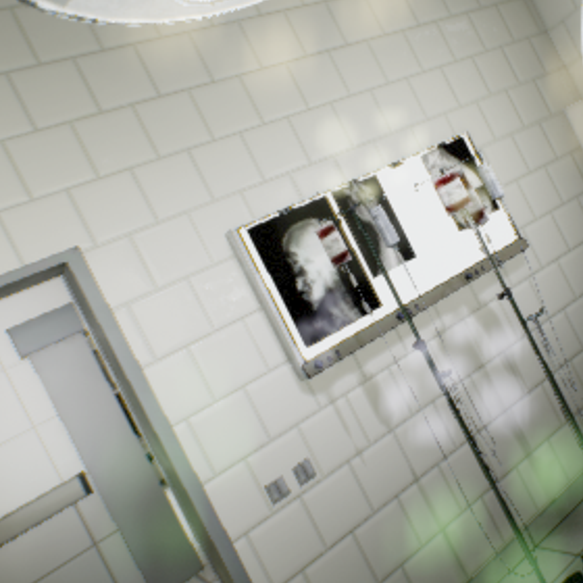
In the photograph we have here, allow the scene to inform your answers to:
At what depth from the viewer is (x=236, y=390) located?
280 cm

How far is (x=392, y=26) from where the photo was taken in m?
3.43

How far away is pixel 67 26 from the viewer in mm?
2849

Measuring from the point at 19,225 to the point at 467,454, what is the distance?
2.13 m

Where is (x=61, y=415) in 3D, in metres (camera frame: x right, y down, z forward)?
(-1.67, 0.92, 5.53)

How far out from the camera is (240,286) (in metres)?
2.89

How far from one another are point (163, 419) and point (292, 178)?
3.85ft

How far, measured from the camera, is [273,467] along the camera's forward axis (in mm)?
2791

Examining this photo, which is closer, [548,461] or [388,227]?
[388,227]

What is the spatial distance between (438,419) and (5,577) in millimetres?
3740

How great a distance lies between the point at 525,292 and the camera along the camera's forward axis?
340cm

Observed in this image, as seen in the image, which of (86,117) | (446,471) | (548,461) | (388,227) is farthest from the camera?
(548,461)

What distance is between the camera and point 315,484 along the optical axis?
9.30ft

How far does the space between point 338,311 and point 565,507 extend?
1.56 metres

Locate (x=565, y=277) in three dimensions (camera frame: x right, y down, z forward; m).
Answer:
(1.54, -0.08, 3.51)

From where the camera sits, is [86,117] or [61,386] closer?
[86,117]

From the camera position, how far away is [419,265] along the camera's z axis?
3087mm

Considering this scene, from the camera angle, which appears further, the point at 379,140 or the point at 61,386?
the point at 61,386

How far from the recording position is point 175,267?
281 cm

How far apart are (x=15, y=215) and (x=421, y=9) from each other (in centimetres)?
230

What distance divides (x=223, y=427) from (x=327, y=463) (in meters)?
0.47

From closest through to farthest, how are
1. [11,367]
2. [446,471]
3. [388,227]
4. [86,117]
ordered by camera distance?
[388,227], [86,117], [446,471], [11,367]

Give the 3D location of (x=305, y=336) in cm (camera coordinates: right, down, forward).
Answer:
(8, 18, 283)
